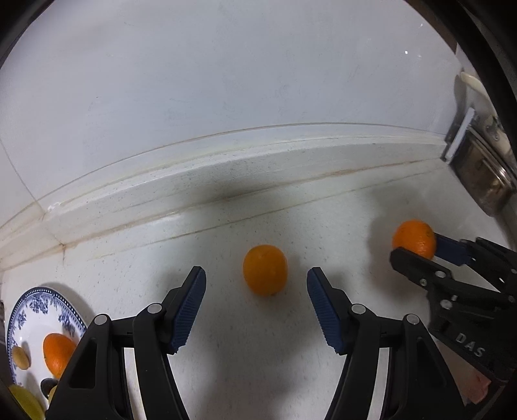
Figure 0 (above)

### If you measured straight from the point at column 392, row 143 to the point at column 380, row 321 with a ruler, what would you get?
25.1 cm

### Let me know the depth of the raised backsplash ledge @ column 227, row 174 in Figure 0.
17.1 cm

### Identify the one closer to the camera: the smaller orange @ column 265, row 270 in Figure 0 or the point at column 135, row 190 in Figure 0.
the smaller orange @ column 265, row 270 in Figure 0

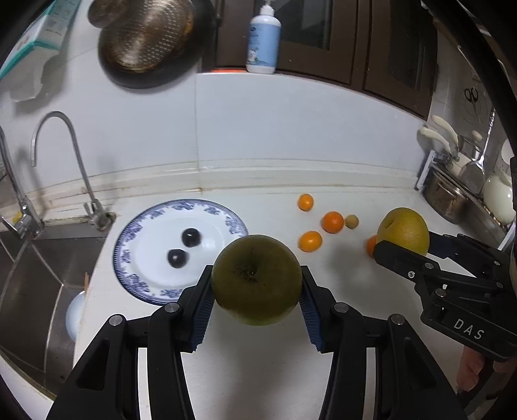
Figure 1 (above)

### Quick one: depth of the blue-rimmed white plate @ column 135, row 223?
30.9 cm

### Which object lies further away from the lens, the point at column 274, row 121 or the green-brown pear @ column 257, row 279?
the point at column 274, row 121

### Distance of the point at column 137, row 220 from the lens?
31.3 cm

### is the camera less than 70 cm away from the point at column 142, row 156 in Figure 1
yes

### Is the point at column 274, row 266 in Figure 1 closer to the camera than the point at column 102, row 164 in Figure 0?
yes

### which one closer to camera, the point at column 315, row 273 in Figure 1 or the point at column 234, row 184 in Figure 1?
the point at column 315, row 273 in Figure 1

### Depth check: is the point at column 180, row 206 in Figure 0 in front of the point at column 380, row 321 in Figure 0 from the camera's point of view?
no

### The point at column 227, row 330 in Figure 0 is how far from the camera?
12.0 cm

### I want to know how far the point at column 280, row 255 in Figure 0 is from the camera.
12.9 cm

